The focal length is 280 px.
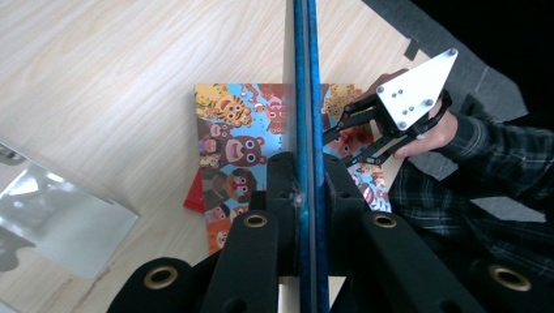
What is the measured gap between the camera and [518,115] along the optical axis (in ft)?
5.030

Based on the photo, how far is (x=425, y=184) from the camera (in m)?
0.522

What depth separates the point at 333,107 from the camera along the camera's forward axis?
42.7 centimetres

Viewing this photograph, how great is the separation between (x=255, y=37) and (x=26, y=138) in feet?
1.107

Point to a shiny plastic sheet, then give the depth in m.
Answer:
(59, 209), 0.323 m

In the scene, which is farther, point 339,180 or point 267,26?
point 267,26

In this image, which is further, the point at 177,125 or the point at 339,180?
the point at 177,125

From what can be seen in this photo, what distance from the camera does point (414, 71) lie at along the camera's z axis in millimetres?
285

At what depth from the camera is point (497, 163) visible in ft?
1.312

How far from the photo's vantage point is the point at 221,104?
0.382 meters

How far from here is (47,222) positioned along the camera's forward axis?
1.040 ft

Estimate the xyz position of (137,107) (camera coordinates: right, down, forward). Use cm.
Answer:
(-18.6, -6.6, 37.8)

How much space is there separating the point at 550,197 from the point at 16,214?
0.698 meters

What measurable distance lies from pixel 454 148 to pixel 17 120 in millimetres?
554

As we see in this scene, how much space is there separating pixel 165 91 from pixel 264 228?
37.5 cm

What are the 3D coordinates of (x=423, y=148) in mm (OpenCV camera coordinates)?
(189, -11, 363)

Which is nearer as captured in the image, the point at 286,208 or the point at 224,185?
the point at 286,208

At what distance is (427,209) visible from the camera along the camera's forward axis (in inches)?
19.03
